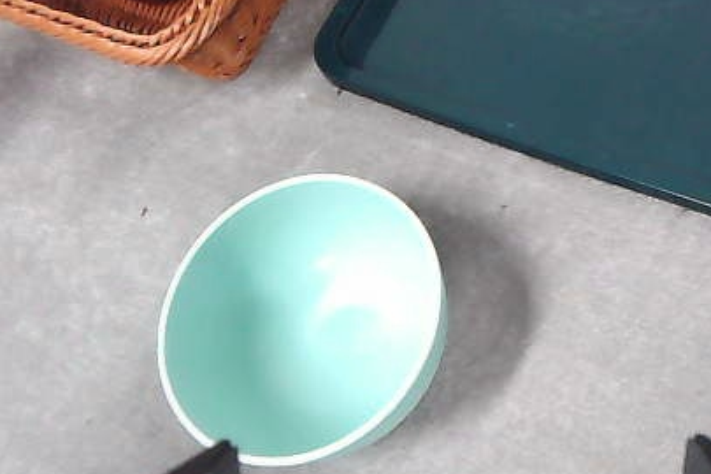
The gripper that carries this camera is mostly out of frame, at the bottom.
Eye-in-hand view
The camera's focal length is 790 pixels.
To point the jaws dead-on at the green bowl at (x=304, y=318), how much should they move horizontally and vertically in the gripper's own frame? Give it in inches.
Move 2.9 in left and 3.2 in down.
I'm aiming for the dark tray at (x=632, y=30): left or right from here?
Right, I think.
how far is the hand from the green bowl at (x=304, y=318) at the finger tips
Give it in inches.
Around 10.2 in to the green bowl at (x=304, y=318).
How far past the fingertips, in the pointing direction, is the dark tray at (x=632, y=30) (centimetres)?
28.8 cm from the fingertips.
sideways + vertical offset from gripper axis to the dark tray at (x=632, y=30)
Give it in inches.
The gripper should go 3.2 in right and 1.7 in up.
